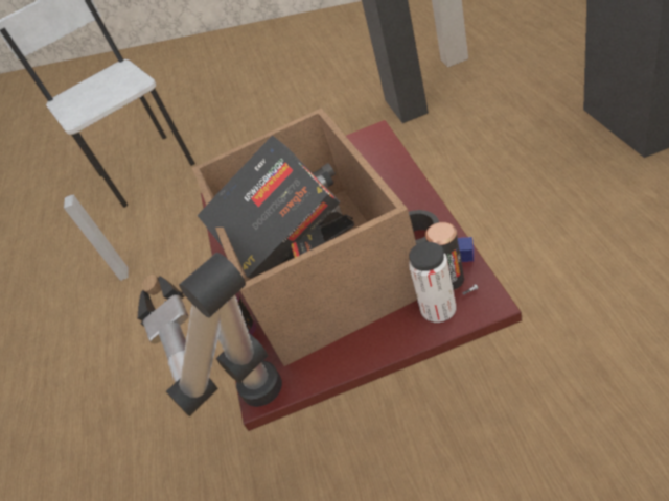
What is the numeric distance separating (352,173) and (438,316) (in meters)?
0.343

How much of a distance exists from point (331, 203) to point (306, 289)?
0.525 ft

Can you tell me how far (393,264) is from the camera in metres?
1.036

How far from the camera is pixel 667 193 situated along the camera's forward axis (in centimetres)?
200.2

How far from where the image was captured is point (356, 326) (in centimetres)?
109.9

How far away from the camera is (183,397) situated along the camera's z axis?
962 mm

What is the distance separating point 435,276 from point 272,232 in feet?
0.942

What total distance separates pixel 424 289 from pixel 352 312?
0.475ft

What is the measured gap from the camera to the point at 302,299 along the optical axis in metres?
1.004

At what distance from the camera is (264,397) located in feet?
3.360

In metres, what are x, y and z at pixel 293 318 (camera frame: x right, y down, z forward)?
(-0.072, 0.118, 1.024)

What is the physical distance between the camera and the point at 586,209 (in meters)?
2.047

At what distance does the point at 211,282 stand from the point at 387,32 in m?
1.905

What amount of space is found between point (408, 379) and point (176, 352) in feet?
2.992

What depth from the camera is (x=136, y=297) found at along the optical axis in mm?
2342

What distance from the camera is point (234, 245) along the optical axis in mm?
1049

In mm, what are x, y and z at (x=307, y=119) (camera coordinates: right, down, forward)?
(-56, -276, 1248)

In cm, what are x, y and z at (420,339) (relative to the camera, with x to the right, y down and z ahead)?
(15.2, 15.8, 105.3)
